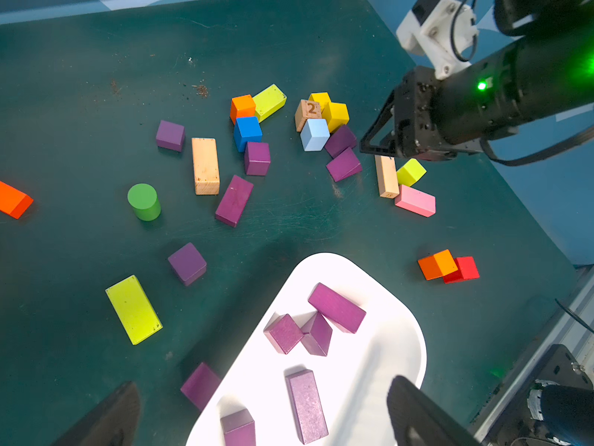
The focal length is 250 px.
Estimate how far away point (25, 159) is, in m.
0.280
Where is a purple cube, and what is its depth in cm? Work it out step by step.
Position in the image: (328, 301)
Edge pixels: (311, 294), (360, 324)
Span in pixels = √((360 - 311)² + (324 - 294)²) = 57 px
Physical span ≈ 6.3 cm
Depth = focal length · physical span / span in pixels = 250 · 6.3 / 57 = 27.6 cm
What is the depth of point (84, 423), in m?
0.070
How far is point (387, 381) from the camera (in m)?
0.273
